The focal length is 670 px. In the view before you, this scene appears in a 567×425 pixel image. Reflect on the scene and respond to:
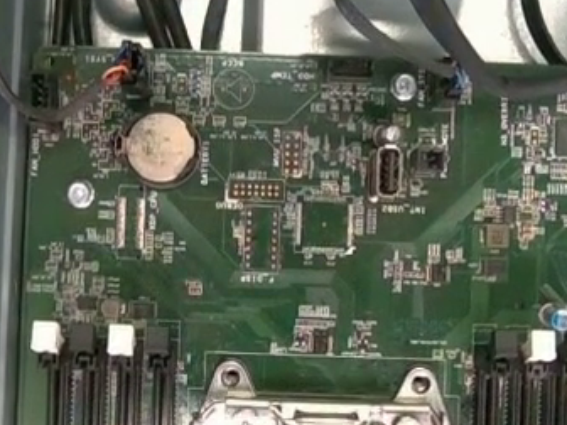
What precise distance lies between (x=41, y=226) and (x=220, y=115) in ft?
0.204

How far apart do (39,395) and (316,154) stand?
108mm

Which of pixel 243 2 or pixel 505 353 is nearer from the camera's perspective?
pixel 505 353

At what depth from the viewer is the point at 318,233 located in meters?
0.198

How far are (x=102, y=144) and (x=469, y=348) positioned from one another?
0.124 m

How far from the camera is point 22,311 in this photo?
195 millimetres

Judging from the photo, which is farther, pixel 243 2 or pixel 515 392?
pixel 243 2

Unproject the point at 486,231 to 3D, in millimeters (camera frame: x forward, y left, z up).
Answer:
(198, -60, -6)

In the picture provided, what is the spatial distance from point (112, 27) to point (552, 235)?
15.1cm

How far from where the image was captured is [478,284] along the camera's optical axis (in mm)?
199

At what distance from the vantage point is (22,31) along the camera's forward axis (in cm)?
19.3

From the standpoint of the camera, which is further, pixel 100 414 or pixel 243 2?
pixel 243 2

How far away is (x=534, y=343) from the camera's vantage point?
18.0cm

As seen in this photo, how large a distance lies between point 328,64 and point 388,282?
0.067m

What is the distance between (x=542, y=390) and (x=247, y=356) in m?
0.086

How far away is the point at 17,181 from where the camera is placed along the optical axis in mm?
194

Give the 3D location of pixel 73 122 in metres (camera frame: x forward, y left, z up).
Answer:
(0.199, 0.062, 0.027)

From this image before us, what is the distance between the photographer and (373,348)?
197 mm

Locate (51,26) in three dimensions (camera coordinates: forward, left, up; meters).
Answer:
(0.210, 0.073, 0.058)

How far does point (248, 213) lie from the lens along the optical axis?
7.80 inches

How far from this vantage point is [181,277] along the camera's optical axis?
0.646 ft
